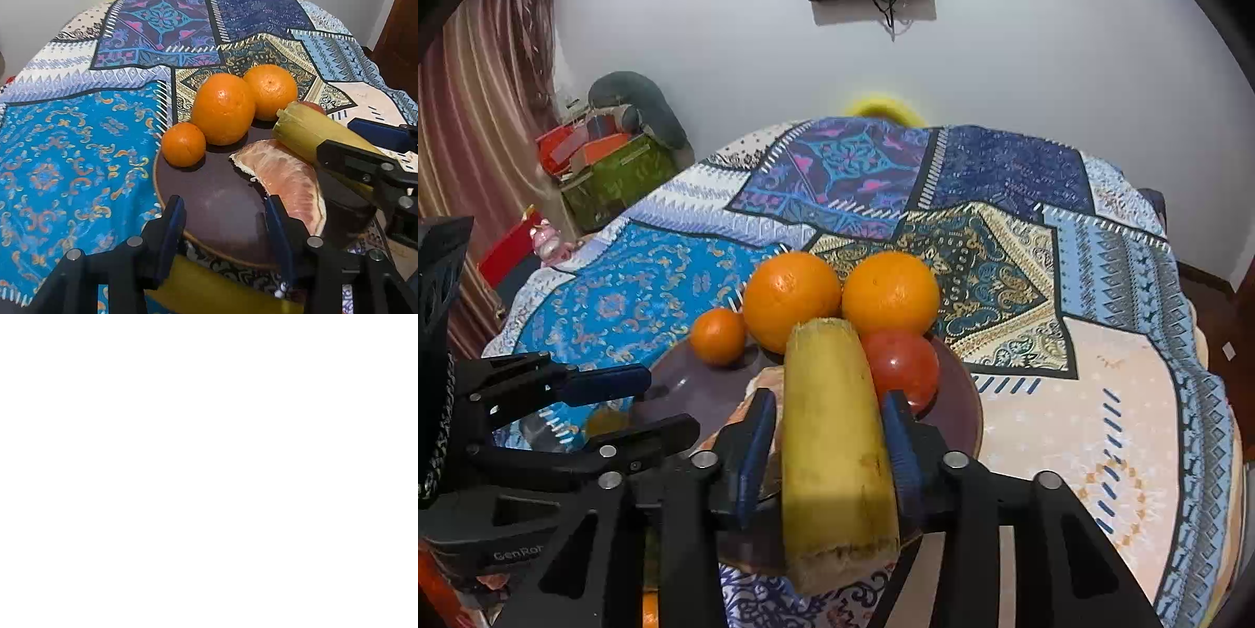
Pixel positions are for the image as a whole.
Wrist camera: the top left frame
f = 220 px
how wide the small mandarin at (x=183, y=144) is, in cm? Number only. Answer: 3.6
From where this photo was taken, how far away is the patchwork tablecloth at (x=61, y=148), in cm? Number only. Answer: 16.8
